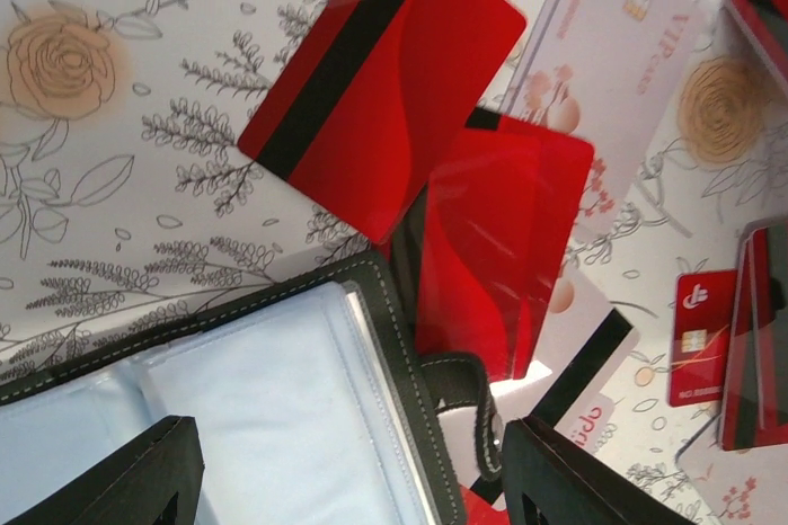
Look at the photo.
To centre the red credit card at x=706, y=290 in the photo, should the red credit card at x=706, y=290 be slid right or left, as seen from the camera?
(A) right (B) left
(B)
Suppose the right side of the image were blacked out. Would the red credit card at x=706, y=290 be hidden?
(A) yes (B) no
(A)
